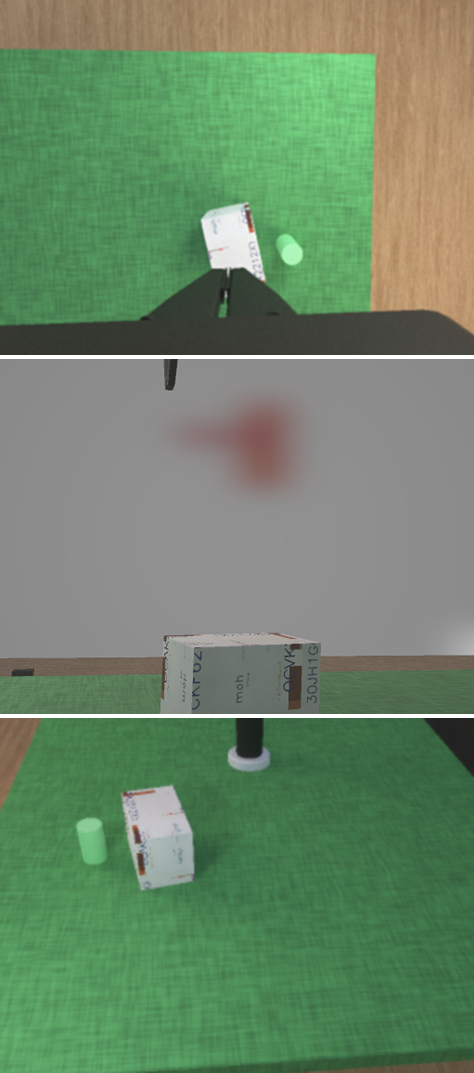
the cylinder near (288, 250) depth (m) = 0.409
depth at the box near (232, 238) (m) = 0.380
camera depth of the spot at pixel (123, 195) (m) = 0.476
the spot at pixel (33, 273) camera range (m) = 0.482
